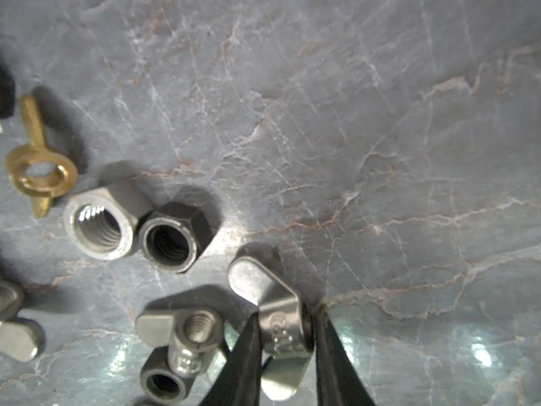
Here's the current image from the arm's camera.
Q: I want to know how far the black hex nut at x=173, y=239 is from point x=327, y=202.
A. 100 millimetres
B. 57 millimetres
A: B
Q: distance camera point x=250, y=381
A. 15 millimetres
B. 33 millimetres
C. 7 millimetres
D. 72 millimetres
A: D
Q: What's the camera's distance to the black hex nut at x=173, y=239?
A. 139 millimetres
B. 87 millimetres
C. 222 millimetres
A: B
